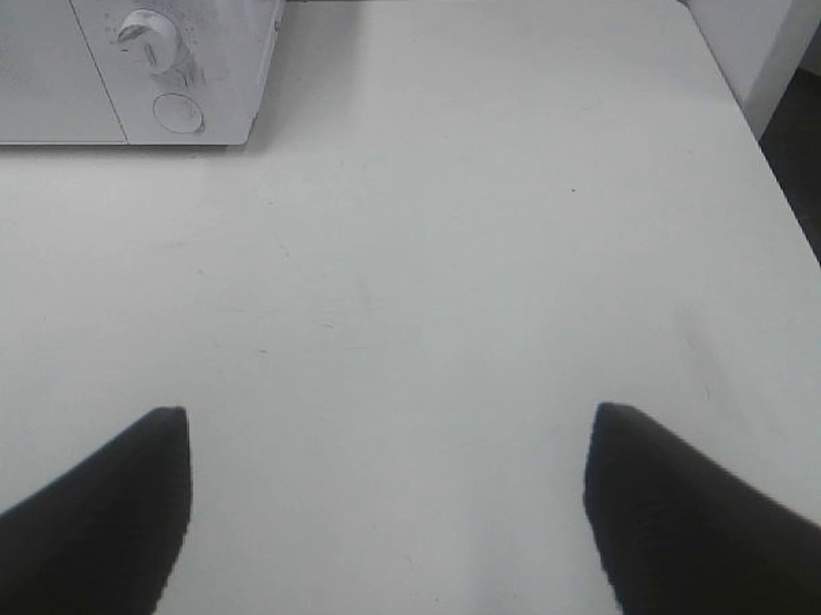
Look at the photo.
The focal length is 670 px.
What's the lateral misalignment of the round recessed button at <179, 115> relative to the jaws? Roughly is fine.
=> 15 cm to the left.
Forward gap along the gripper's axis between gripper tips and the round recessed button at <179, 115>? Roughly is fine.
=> About 41 cm.
